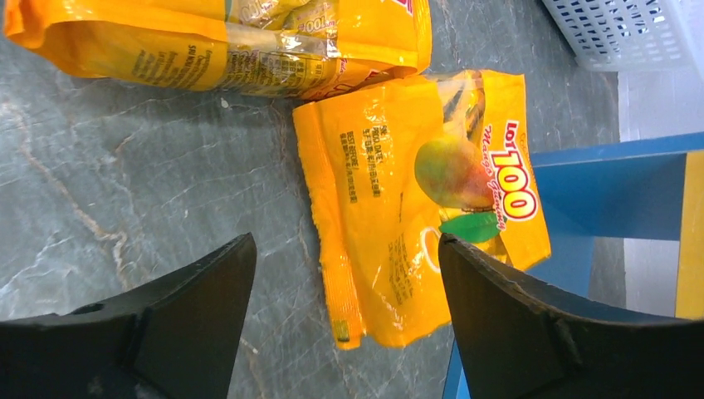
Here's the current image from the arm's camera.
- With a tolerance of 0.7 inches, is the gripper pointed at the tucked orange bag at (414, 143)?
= No.
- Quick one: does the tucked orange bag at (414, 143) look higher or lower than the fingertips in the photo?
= Higher.
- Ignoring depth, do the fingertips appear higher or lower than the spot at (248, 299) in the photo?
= Higher.
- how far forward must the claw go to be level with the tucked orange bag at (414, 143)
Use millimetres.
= 48
